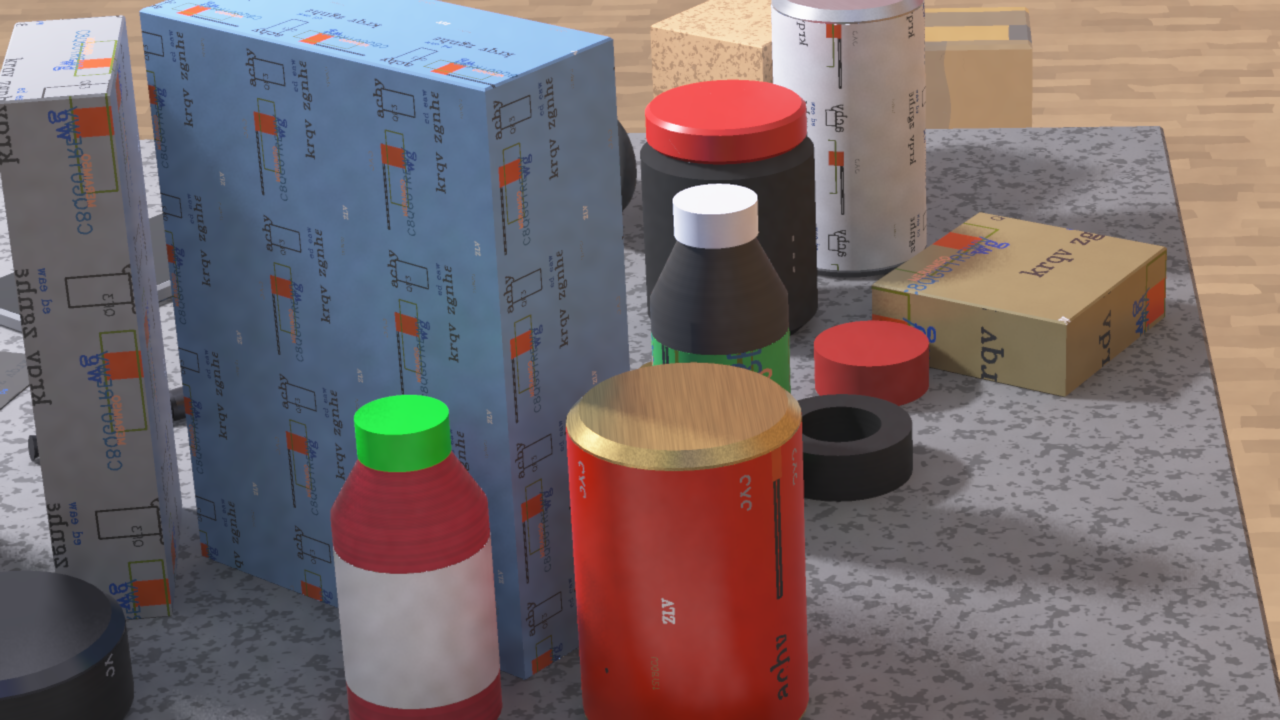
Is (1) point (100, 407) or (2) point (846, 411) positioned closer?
(1) point (100, 407)

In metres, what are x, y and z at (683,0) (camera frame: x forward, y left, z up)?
(4.564, -0.065, 0.538)

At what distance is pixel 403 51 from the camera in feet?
3.21

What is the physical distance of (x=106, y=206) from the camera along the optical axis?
1.01 m

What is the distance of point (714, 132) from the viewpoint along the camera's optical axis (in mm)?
1230

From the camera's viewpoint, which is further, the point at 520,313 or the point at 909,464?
the point at 909,464

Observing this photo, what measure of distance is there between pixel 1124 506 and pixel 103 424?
0.37m

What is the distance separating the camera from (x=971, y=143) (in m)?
1.49

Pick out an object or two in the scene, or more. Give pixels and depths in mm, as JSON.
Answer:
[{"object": "bottle", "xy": [414, 572], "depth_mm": 960}, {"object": "box", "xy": [1026, 301], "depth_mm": 1219}]

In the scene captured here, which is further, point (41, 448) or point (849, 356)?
point (849, 356)

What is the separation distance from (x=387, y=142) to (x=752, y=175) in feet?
0.95

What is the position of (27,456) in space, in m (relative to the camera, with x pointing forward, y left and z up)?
(1.204, 0.242, -0.038)

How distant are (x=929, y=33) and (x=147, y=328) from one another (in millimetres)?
2050

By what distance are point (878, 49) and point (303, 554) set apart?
1.203ft

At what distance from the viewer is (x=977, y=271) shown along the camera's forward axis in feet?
4.10

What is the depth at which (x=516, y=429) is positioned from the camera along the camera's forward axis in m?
0.99

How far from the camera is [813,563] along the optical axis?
109.1cm

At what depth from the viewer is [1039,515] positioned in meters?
1.12
